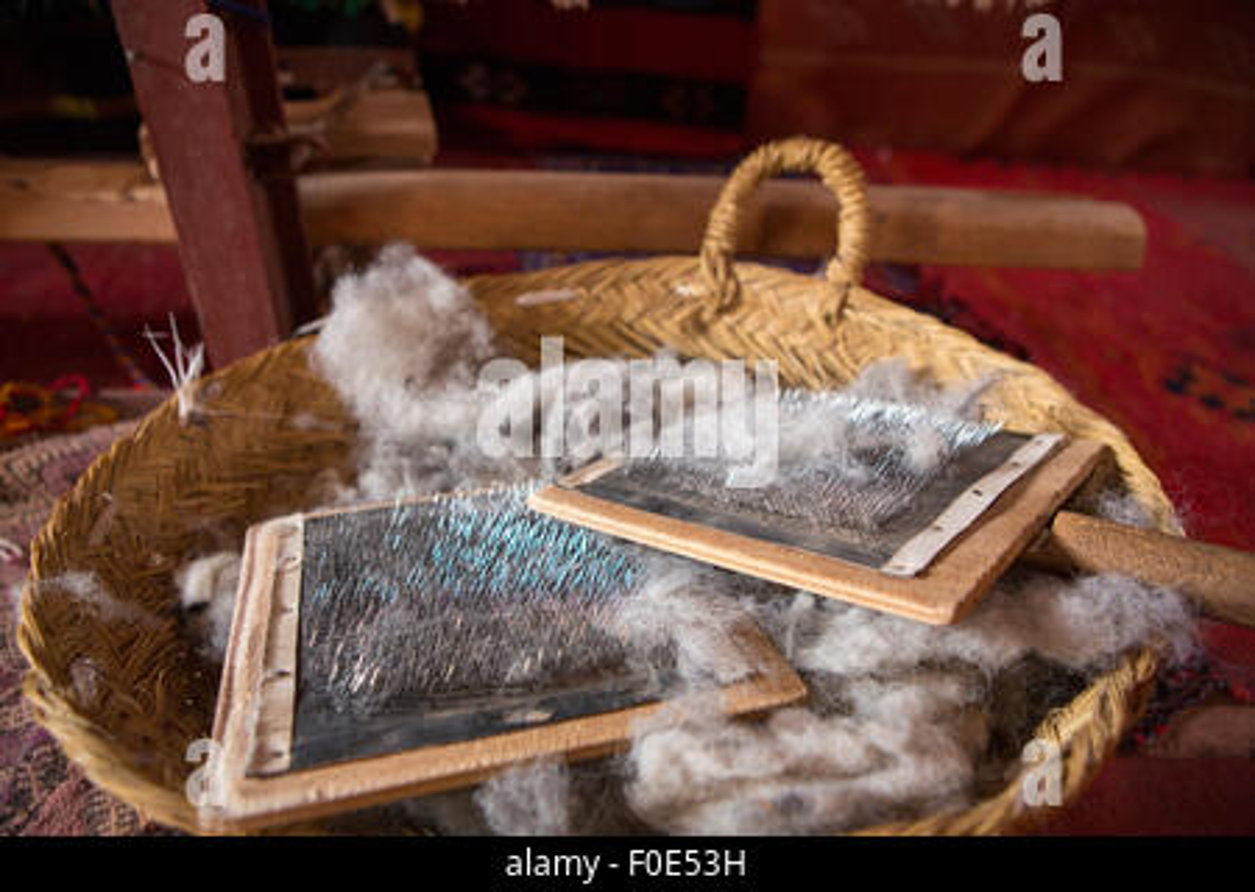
Which is farther away in this picture, the wooden board @ (397, 773) or the basket handle @ (773, 165)?
basket handle
Could you work out the distance between the basket handle @ (773, 165) and the wooden board @ (397, 773) in cm? Leave out the unit.
37.7
Need depth of pixel (932, 595) from the camera. (in cm) Leave out the unit.
38.7
Length of the straight line joining pixel (653, 600) and pixel (932, 595) in cm? Leave out the unit.
10.8
Estimate depth: pixel (478, 531). (in cm) Leave out the unit.
47.3
Tell me if pixel (1130, 567) is nearer to the camera than 70 cm. Reply YES or NO.
YES
Could you estimate how far pixel (653, 600) is from the camera in cm? Leave out the unit.
43.4
Tell me the distance between pixel (478, 531) and pixel (1130, 567). (in cm) Leave out the unit.
26.1
